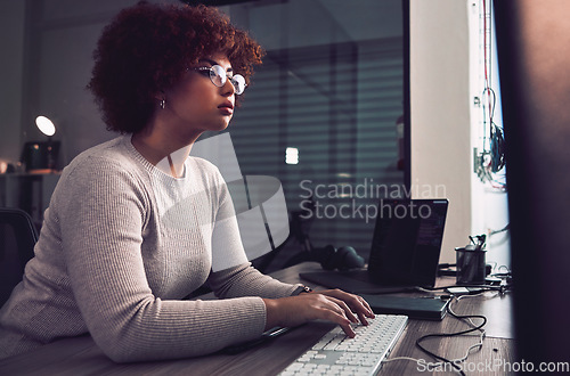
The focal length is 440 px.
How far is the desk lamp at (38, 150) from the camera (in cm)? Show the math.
Opposite edges: (40, 115), (40, 172)
Physical size ≈ 30.5 cm
Size in pixels = 172 - 115 = 57 px
Distance = focal length * physical size / size in pixels = 440 * 30.5 / 57 = 235.4 cm
